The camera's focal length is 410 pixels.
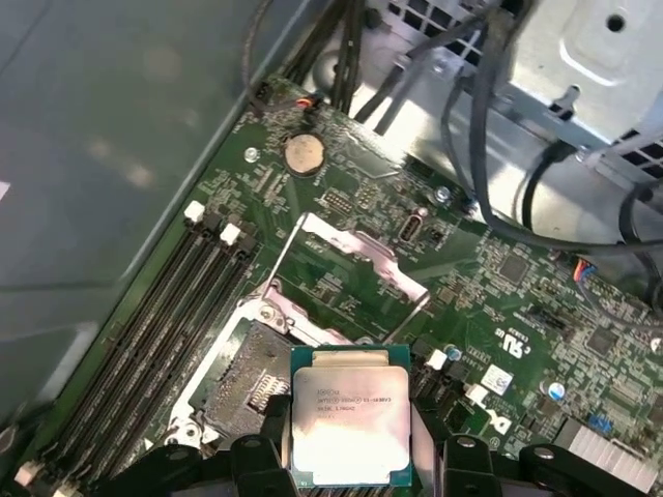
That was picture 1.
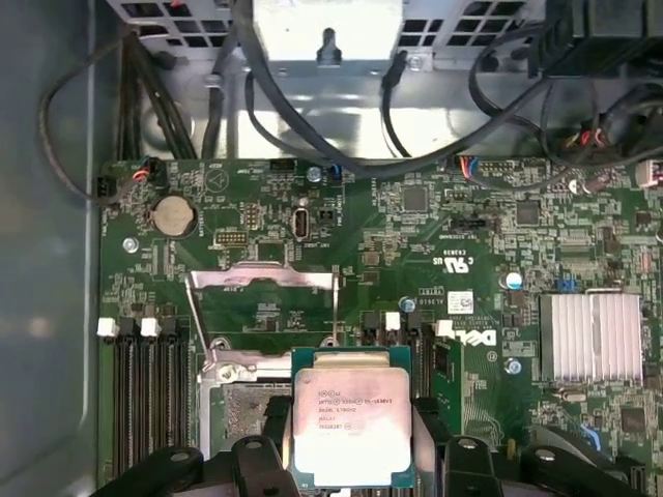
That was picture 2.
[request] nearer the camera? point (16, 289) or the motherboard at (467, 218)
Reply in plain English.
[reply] Between the motherboard at (467, 218) and point (16, 289), the nearer to the camera turns out to be point (16, 289).
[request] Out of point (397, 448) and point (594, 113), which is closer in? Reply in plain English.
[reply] Of point (397, 448) and point (594, 113), the camera is closer to point (397, 448).
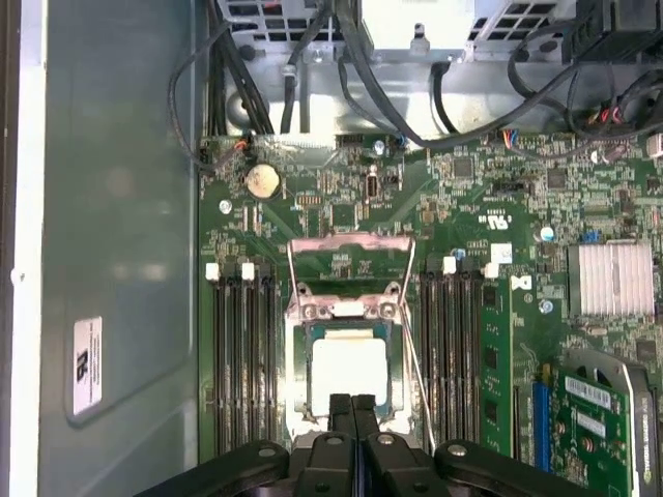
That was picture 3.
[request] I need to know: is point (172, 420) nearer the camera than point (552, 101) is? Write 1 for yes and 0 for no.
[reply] 1
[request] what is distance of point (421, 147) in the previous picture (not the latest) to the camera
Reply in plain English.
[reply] Along the camera's viewing axis, point (421, 147) in the previous picture (not the latest) is 22.6 centimeters out.
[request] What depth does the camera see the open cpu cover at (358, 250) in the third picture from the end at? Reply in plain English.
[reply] The z-distance from the camera to the open cpu cover at (358, 250) in the third picture from the end is 21.2 centimeters.
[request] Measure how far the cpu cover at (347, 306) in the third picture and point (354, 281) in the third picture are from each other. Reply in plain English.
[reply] The cpu cover at (347, 306) in the third picture and point (354, 281) in the third picture sit about 1.6 centimeters from each other.
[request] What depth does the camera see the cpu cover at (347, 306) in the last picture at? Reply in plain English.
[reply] The camera sees the cpu cover at (347, 306) in the last picture at a depth of 24.3 centimeters.
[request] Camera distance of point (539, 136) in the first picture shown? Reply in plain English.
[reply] Point (539, 136) in the first picture shown lies at roughly 22.8 centimeters from the camera.
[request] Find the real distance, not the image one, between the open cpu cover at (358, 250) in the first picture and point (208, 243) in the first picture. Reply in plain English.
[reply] Going straight from the open cpu cover at (358, 250) in the first picture to point (208, 243) in the first picture covers 7.6 centimeters.
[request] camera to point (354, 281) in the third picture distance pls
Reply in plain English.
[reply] Measured from the camera, point (354, 281) in the third picture is 25.0 centimeters away.
